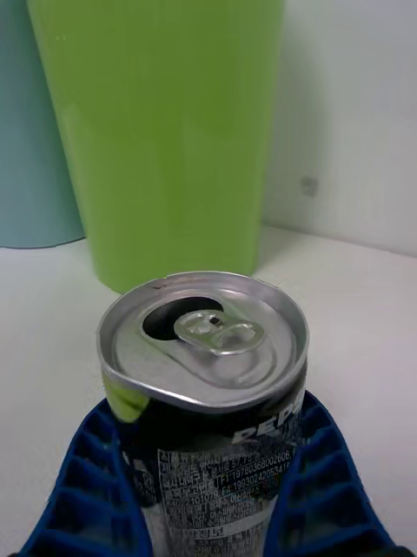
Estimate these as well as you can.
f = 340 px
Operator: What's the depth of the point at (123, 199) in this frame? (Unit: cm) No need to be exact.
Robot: Approx. 22 cm
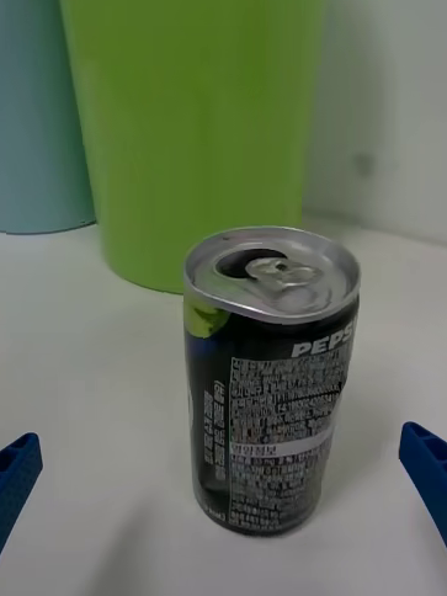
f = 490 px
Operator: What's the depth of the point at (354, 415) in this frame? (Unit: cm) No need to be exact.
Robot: Approx. 23 cm
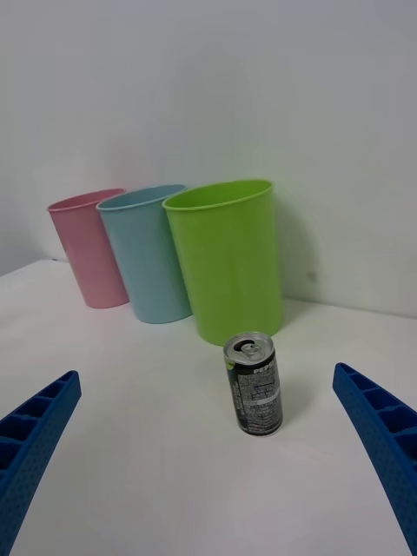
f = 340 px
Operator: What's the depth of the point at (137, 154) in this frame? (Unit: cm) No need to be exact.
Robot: Approx. 69 cm
